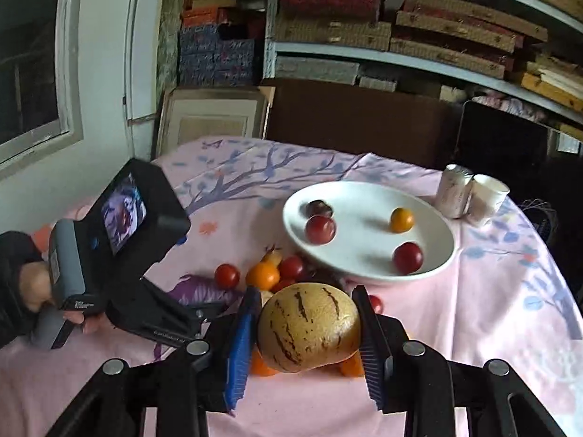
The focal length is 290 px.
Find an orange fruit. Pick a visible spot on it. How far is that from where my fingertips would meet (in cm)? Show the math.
Where the fingertips would meet: at (309, 300), depth: about 12.9 cm
Orange fruit: at (264, 274), depth: about 30.7 cm
Ahead = object depth - fingertip depth = 30.7 - 12.9 = 17.8 cm
Right of the fingertips: about -4.7 cm
Down from the fingertips: about 2.1 cm
Straight-line distance = sqrt(ahead^2 + right^2 + down^2) = sqrt(17.8^2 + (-4.7)^2 + 2.1^2) = 18.5 cm
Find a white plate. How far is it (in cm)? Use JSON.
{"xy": [361, 248], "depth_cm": 40.2}
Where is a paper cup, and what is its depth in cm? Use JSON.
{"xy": [487, 191], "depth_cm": 44.5}
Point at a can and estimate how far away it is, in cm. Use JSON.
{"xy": [453, 193], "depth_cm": 48.9}
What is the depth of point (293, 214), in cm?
43.6
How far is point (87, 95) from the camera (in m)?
0.996
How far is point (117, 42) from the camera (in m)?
1.021
